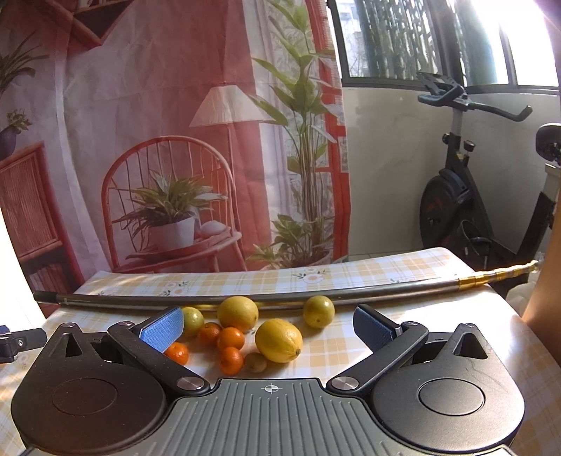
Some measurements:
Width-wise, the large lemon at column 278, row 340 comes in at 2.4 in.
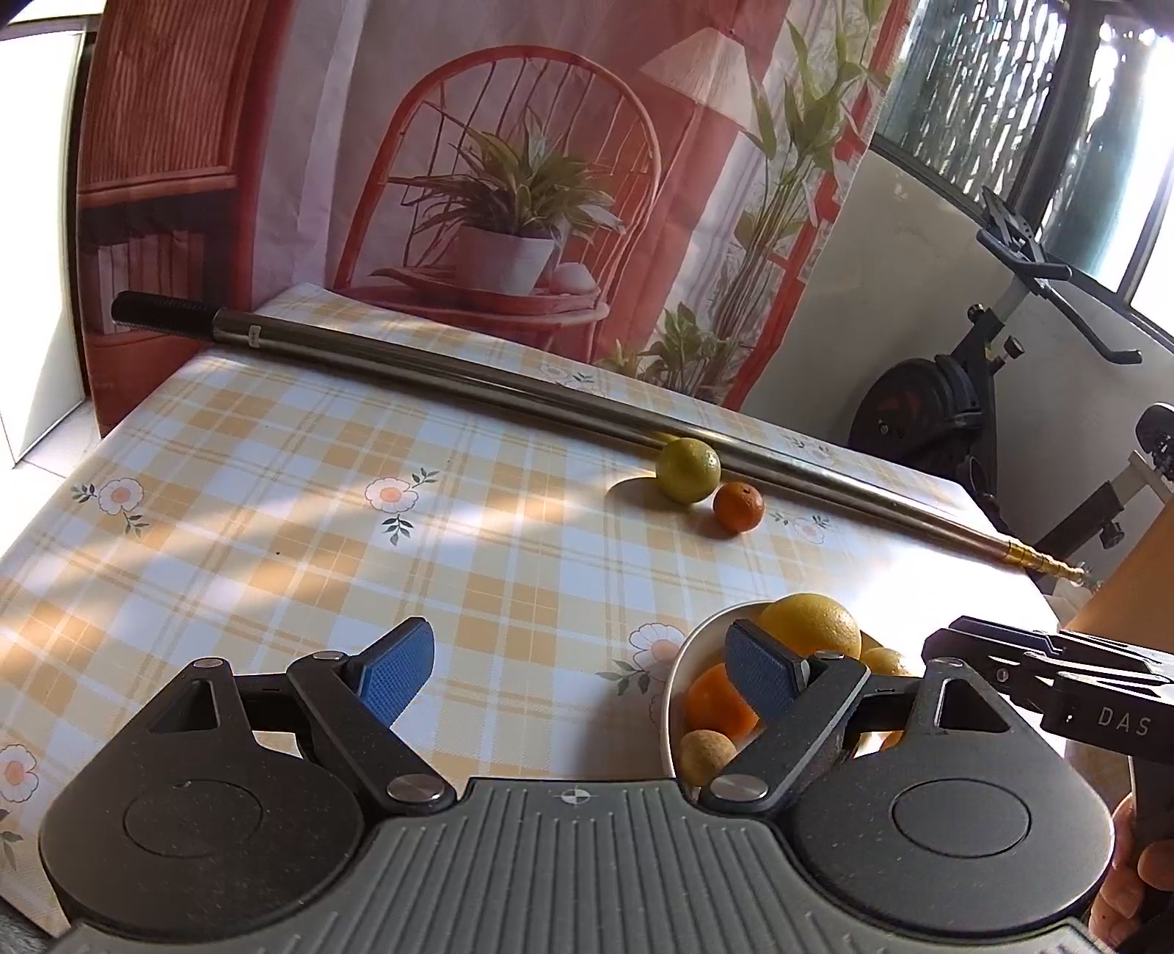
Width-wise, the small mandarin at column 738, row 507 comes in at 1.5 in.
